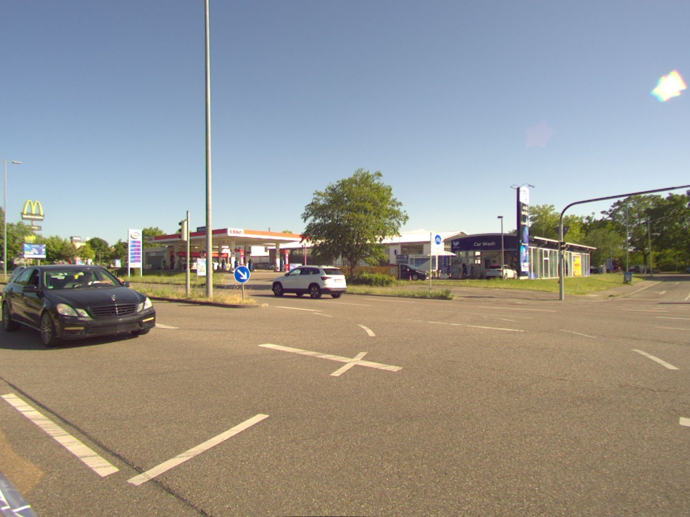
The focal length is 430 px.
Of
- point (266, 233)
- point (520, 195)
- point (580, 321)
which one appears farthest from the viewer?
point (266, 233)

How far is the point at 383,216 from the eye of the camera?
32775 millimetres

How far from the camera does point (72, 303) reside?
8.28 m

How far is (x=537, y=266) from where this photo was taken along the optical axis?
4176cm

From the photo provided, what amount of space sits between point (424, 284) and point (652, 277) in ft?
168

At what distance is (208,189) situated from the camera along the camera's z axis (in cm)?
1620

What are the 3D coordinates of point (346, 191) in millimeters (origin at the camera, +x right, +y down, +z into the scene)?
(47, -4729, 31124)

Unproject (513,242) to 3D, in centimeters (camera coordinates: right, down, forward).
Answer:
(1520, -138, 3952)

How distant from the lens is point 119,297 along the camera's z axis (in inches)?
352

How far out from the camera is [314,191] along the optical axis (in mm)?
35571

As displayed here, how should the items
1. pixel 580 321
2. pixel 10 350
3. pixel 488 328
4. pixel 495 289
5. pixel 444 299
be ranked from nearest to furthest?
pixel 10 350 → pixel 488 328 → pixel 580 321 → pixel 444 299 → pixel 495 289

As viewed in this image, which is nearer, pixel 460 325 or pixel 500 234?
pixel 460 325

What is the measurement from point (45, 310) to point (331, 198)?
25781 millimetres

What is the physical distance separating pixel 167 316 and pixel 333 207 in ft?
68.4

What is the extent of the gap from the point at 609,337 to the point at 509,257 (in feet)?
130

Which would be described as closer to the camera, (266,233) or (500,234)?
(500,234)

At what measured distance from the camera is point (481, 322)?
454 inches

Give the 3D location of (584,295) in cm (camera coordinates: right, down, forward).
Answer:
(1581, 236, 2905)

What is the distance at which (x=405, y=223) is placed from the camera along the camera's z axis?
110 ft

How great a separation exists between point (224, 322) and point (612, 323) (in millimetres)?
10509

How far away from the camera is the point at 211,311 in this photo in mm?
13643

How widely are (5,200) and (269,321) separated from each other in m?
37.4

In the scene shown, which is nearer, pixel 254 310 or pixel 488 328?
pixel 488 328
